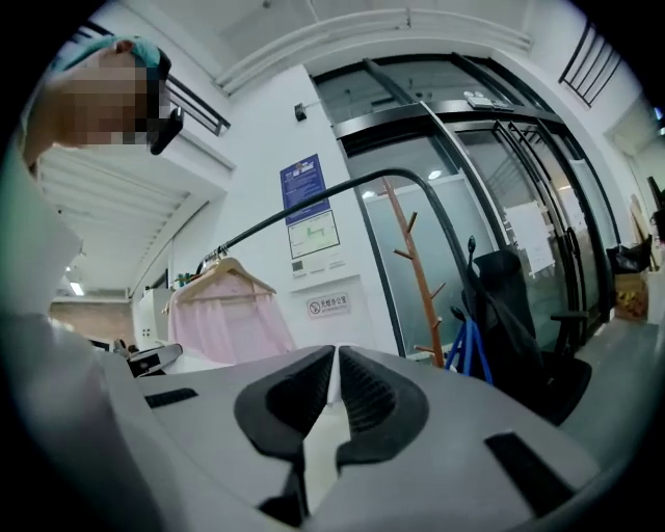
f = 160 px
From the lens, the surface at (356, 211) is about 0.818 meters away.
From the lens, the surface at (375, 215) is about 1.159 meters away.
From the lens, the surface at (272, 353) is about 0.578 meters away.
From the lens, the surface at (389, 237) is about 1.113 meters away.
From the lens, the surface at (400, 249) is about 1.084 meters away.
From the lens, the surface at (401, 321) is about 1.033 meters away.
